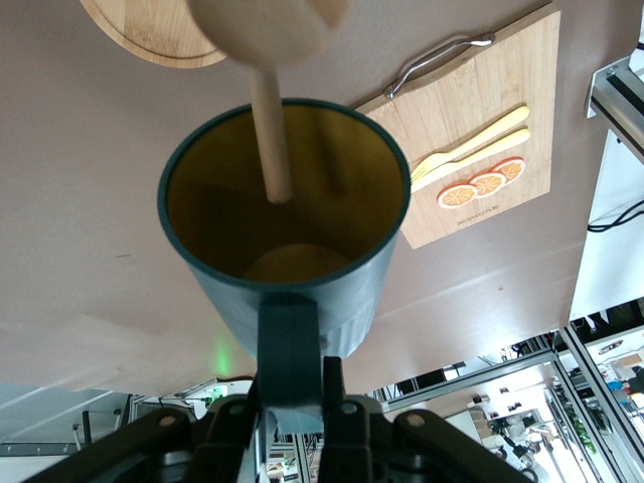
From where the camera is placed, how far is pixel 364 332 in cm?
16.6

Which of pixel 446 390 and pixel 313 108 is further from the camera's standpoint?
pixel 446 390

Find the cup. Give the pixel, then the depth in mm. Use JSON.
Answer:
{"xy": [332, 302], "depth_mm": 121}

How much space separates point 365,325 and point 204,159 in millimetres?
90

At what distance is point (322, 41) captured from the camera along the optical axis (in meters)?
0.11

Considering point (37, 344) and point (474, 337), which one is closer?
point (37, 344)

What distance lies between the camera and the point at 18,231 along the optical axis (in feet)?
1.55

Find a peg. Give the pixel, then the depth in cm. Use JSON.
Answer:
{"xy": [270, 137], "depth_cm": 13.9}

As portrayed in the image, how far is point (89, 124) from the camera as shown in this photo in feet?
1.24

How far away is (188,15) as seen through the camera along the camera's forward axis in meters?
0.31

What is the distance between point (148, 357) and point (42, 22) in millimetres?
728

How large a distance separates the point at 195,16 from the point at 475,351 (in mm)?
1578

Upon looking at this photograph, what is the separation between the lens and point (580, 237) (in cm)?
84.4

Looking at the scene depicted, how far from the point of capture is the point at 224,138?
5.77 inches

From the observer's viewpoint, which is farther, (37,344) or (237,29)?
(37,344)

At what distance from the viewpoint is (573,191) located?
67.7cm

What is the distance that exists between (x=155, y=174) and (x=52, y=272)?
249mm

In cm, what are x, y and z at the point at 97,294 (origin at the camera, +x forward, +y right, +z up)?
(61.8, -36.4, -7.7)

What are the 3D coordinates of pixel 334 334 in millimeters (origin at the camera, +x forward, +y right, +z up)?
(142, 3, -32)
